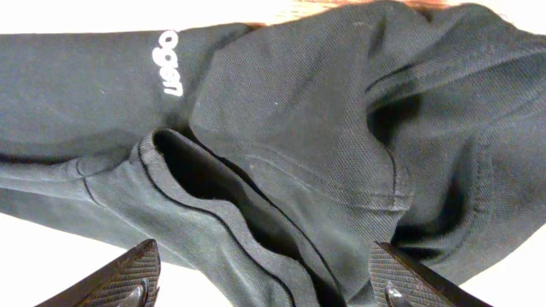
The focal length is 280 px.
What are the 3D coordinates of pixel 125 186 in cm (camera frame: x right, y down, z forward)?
(-9.7, 2.3, 18.4)

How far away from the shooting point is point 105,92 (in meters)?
0.182

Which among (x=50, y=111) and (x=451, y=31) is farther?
(x=50, y=111)

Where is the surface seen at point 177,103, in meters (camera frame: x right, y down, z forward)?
(-0.058, -0.031, 0.174)

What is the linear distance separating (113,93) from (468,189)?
223 mm

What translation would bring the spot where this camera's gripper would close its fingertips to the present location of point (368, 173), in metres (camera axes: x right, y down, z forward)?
(0.049, -0.025, 0.041)

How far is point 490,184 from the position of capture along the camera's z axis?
148 mm

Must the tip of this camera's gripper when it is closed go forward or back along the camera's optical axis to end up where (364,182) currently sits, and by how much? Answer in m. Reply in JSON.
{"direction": "forward", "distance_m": 0.042}

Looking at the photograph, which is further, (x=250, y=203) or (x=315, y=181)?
(x=250, y=203)

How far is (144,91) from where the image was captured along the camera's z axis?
0.175 m

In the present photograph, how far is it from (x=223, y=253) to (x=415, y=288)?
0.466ft

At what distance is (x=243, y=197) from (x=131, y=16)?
12.6 cm

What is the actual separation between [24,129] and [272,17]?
21.3cm

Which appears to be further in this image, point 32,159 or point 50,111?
point 32,159

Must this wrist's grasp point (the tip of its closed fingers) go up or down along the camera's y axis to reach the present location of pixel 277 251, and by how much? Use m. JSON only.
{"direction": "down", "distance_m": 0.033}

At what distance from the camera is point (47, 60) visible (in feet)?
0.594

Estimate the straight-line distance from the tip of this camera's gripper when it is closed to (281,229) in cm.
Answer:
9.5

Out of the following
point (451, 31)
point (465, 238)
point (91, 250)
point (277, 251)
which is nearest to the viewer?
point (451, 31)

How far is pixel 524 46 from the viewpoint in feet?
0.395

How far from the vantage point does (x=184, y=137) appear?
179mm

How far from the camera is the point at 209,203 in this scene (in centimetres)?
17.8

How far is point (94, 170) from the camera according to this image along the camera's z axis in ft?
0.648

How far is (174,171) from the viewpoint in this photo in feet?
0.619

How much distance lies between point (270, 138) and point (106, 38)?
0.115 m

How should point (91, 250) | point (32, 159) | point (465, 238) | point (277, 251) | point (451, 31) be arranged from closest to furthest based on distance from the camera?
point (451, 31) < point (465, 238) < point (277, 251) < point (32, 159) < point (91, 250)

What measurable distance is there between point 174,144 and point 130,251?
10.9cm

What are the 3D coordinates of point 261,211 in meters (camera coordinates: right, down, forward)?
(-0.006, 0.041, 0.190)
